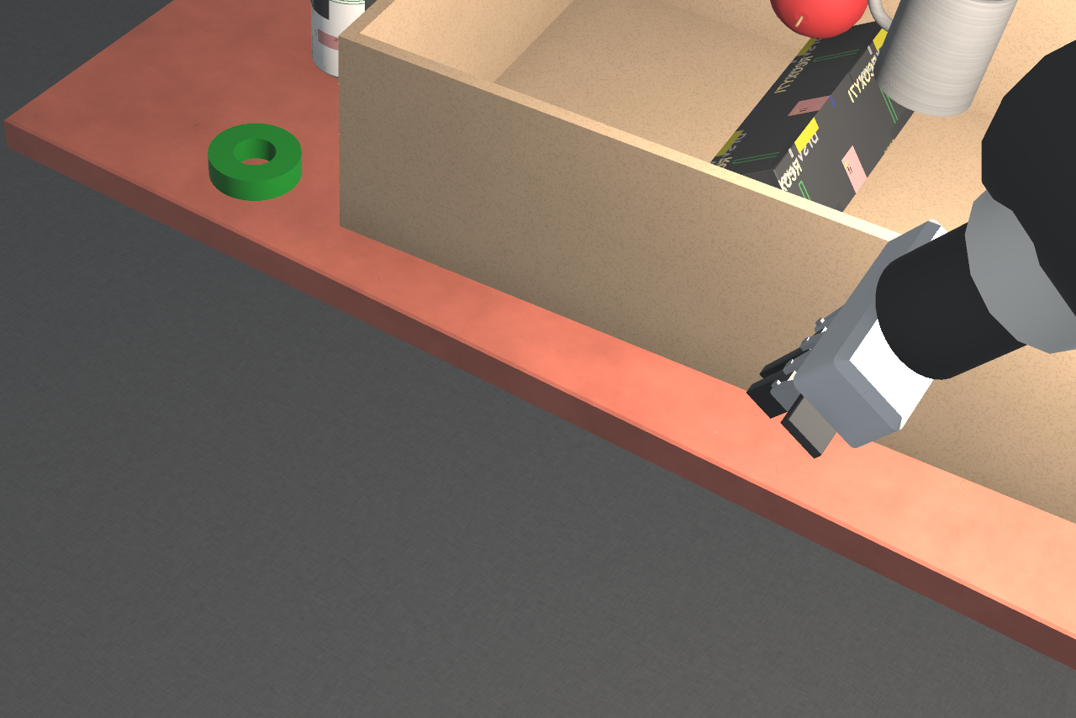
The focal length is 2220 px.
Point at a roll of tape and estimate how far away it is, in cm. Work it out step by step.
Position in the image: (255, 176)
Opposite edges: (208, 162), (301, 162)
Size in pixels = 301 - 208 = 93 px
True size: about 6.9 cm
Depth = focal length * true size / size in pixels = 2220 * 6.9 / 93 = 164.7 cm
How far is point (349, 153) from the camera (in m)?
1.58
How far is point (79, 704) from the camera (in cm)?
214.7
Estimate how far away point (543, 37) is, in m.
1.82
